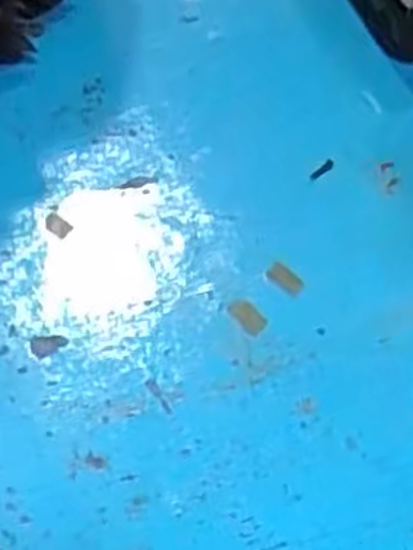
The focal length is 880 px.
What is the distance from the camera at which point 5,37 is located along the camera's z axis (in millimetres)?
372

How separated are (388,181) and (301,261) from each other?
0.055 m

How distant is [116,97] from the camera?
372 mm

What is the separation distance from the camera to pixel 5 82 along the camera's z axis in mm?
379

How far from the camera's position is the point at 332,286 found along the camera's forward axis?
11.89 inches

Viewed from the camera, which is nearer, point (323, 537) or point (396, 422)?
point (323, 537)

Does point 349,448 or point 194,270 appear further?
point 194,270

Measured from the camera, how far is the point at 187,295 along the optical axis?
11.77 inches

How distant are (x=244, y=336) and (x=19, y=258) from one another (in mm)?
83

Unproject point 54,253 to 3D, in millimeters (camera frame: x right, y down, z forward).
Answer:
(-52, -7, 311)

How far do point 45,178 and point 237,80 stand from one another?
94 mm

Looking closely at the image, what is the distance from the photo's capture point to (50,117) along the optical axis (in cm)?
36.4

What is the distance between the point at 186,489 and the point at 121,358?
0.169ft

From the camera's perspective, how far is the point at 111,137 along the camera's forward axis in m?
0.352

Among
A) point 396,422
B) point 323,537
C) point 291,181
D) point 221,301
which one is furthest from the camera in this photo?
point 291,181

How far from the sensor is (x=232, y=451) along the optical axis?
0.844ft

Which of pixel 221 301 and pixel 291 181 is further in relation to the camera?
pixel 291 181

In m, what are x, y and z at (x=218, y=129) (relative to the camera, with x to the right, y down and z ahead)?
(0.004, -0.055, 0.358)

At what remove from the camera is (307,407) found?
269 mm

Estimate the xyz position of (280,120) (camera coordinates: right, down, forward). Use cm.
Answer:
(2.9, -5.9, 35.8)

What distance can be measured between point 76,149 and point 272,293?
101 millimetres

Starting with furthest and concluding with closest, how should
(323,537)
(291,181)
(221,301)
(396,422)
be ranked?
(291,181), (221,301), (396,422), (323,537)
